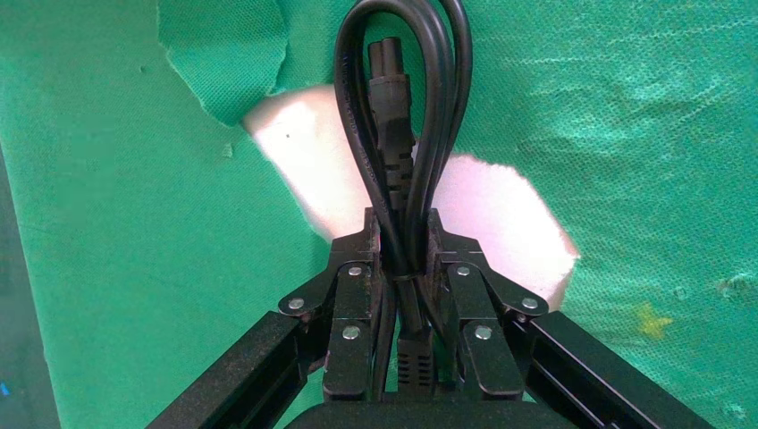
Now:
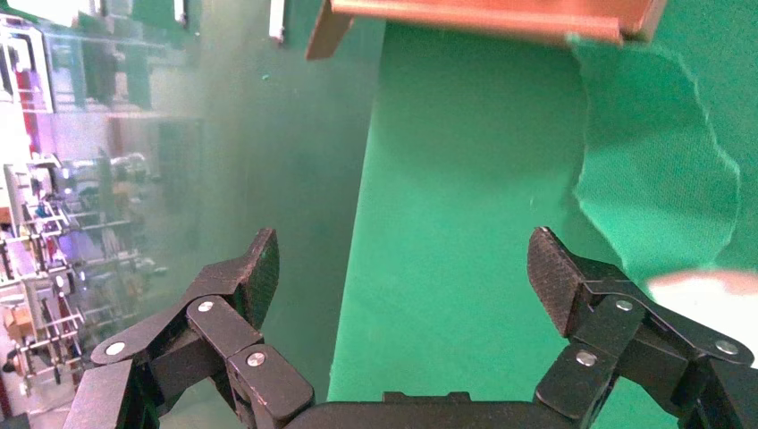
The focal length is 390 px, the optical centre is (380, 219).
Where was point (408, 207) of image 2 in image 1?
[36, 114]
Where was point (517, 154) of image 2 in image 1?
[102, 10]
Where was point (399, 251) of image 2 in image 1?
[50, 174]
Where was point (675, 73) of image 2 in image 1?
out of view
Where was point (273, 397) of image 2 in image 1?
on the gripper
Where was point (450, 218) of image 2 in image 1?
[77, 114]
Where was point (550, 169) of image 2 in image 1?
[135, 21]
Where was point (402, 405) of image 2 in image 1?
on the gripper
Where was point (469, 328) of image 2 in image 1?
[139, 242]
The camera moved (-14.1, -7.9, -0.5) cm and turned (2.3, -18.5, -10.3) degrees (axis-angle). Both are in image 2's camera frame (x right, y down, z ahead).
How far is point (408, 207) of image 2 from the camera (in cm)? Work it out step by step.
Match in image 1: (36, 114)
Lens distortion: small
Corrected for the turn = (36, 114) rotated by (-2.3, 18.5, 10.3) degrees = (234, 109)
Parallax in x = 234 - 408 = -174 px
Pixels from centre = 234 - 380 = -146 px
Depth = (focal length * move right - pixels from centre * move ahead) / parallax = (390 * (-14.1) - (-146) * (-0.5)) / (-174) = (-5499 - 73) / (-174) = -5572 / (-174) = 32.0 cm
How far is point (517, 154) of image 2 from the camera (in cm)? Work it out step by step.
Match in image 1: (102, 10)
Lens distortion: small
Corrected for the turn = (102, 10) rotated by (-2.3, 18.5, 10.3) degrees = (296, 28)
Parallax in x = 296 - 517 = -221 px
Pixels from centre = 296 - 380 = -84 px
Depth = (focal length * move right - pixels from centre * move ahead) / parallax = (390 * (-14.1) - (-84) * (-0.5)) / (-221) = (-5499 - 42) / (-221) = -5541 / (-221) = 25.1 cm
